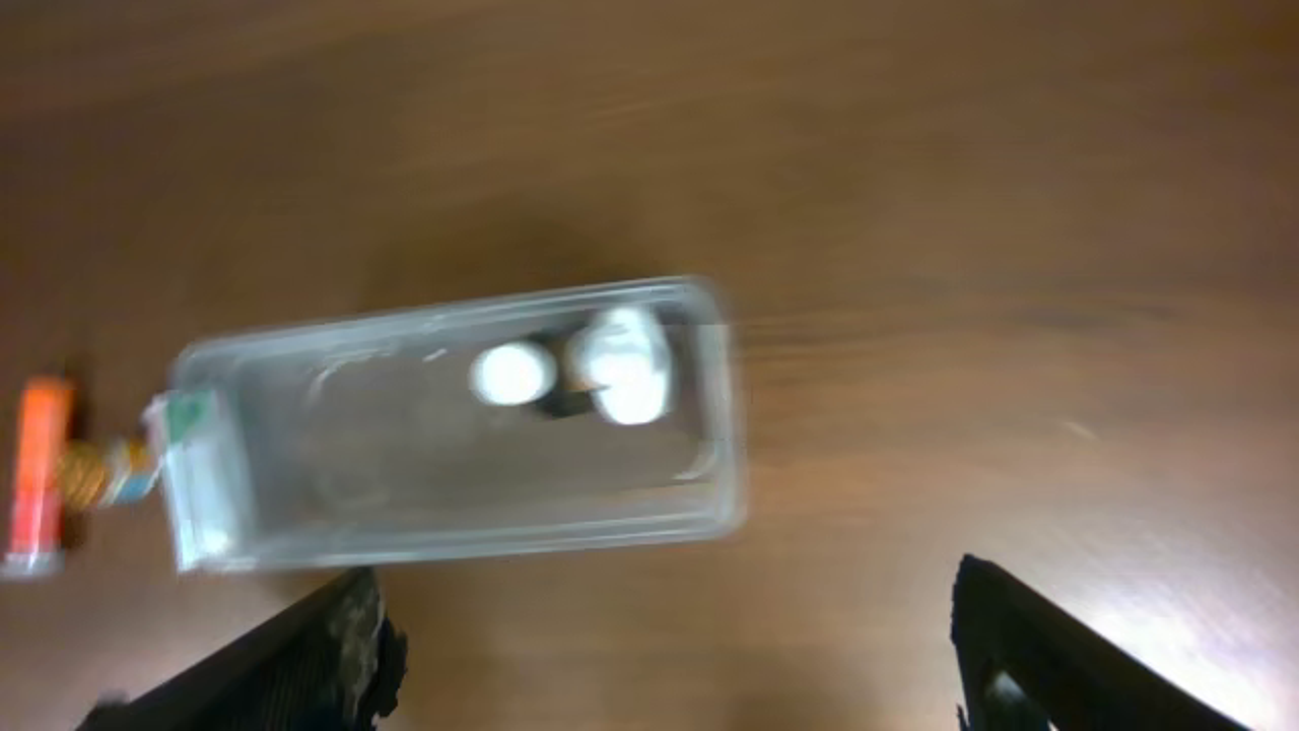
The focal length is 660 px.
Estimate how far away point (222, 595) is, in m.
0.49
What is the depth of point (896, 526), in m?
0.41
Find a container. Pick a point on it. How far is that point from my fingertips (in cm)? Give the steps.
Where the fingertips would meet: pixel (642, 605), depth ≈ 9.5 cm
Container: pixel (346, 463), depth ≈ 47.2 cm
Forward = object depth - fingertip depth = 47.2 - 9.5 = 37.7 cm
Right of the fingertips ≈ -21.4 cm
Down from the fingertips ≈ 3.7 cm
Straight-line distance = √(forward² + right² + down²) = √(37.7² + (-21.4)² + 3.7²) = 43.5 cm
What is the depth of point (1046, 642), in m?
0.07
